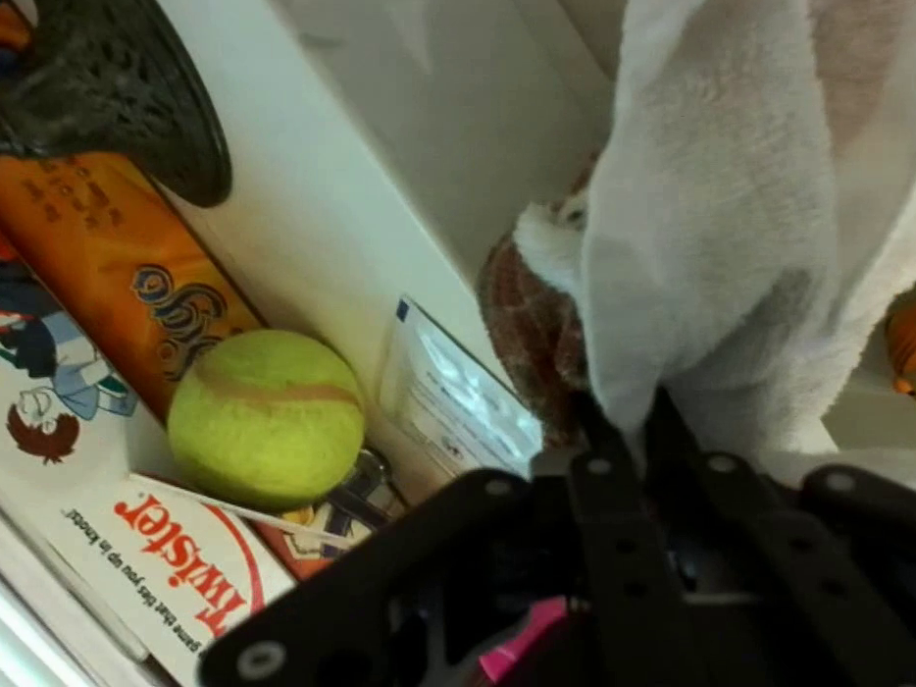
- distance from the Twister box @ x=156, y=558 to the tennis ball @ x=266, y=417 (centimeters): 7.5
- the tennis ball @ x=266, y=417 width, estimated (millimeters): 62
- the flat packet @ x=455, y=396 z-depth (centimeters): 20.3
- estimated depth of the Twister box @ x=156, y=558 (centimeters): 24.6
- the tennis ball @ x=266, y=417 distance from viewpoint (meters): 0.217
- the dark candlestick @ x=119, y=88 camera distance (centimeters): 20.5
